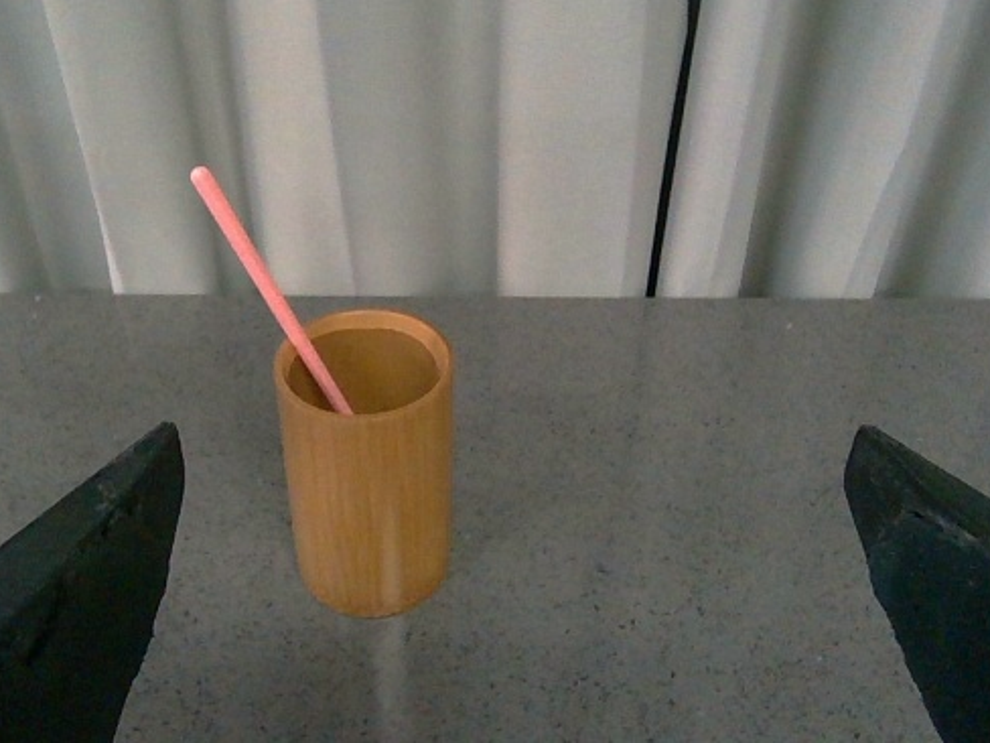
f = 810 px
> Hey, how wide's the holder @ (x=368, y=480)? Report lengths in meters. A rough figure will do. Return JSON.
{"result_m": 0.07}
